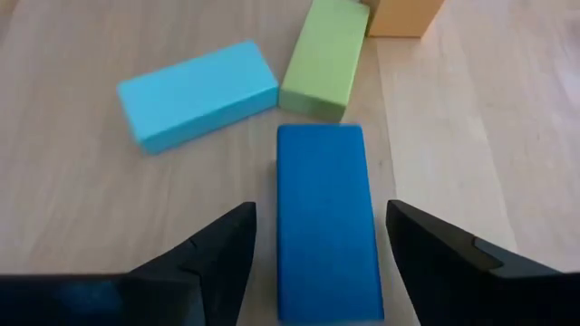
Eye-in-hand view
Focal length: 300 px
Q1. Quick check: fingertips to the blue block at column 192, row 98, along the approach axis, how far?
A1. approx. 2.7cm

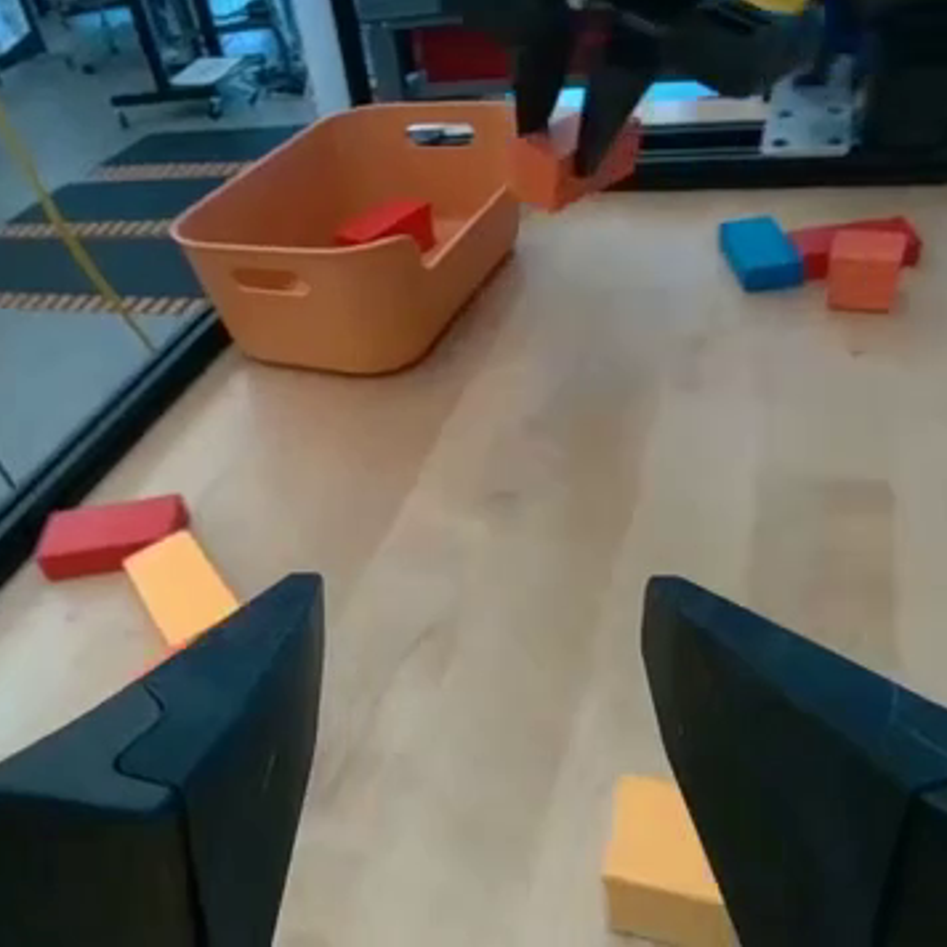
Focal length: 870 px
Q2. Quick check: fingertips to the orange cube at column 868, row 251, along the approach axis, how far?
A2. approx. 32.3cm

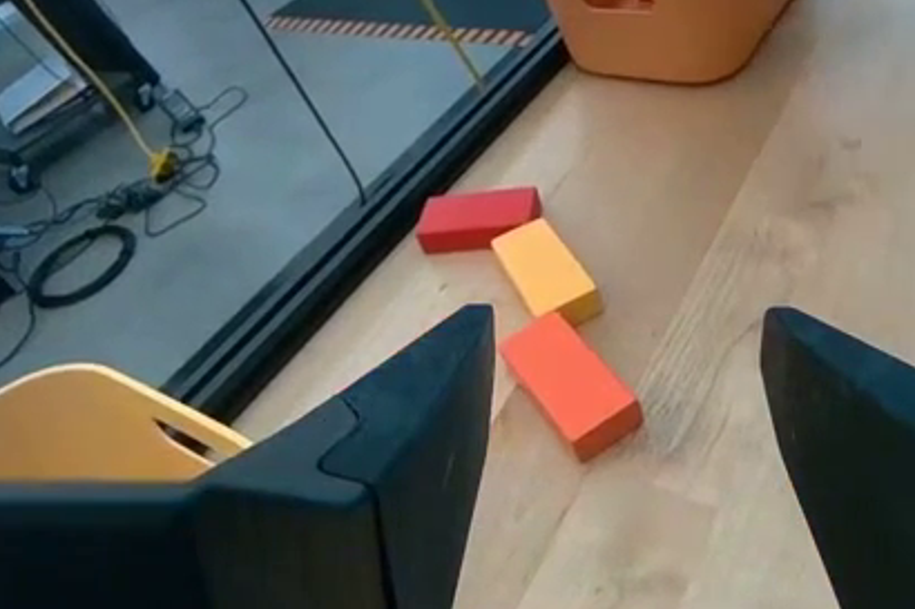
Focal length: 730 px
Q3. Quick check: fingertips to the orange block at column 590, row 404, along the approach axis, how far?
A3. approx. 13.0cm

